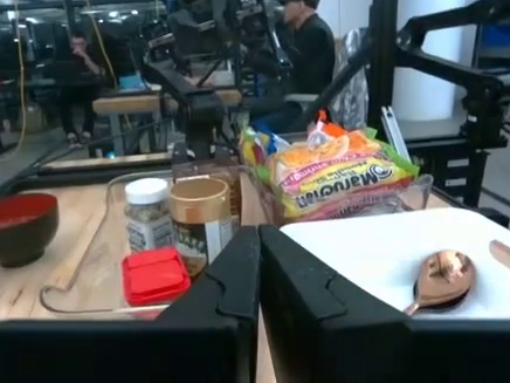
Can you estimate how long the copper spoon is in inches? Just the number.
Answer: 2.3
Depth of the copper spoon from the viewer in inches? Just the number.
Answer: 13.2
